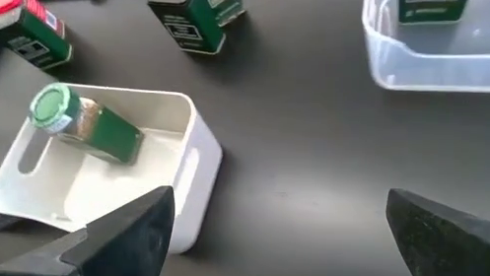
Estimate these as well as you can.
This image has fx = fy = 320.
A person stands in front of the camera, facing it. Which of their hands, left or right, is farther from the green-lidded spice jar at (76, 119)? left
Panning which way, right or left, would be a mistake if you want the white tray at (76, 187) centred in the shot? right
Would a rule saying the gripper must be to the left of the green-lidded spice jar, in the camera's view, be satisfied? no
